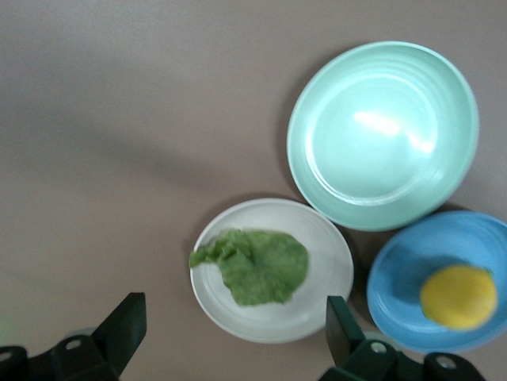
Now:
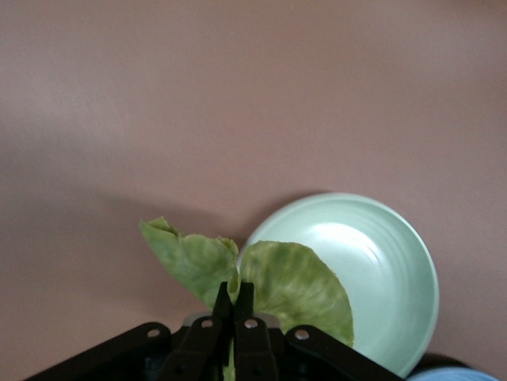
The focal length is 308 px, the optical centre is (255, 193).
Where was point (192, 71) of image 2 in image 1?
out of view
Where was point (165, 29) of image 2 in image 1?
out of view
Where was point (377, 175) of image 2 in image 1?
[438, 29]
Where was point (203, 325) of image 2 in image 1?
on the gripper
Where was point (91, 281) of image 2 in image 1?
[173, 110]
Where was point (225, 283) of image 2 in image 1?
on the gripper
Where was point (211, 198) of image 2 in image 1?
[278, 42]
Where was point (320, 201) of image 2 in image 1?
[379, 47]
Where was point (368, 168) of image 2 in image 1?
[430, 22]
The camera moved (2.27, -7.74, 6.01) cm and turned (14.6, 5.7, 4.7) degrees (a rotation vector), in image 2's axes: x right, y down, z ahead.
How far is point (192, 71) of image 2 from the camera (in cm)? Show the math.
Match in image 1: out of view, so can't triangulate
Depth ≈ 28.6 cm
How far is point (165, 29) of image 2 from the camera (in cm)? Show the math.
Match in image 1: out of view, so can't triangulate
Depth ≈ 28.3 cm
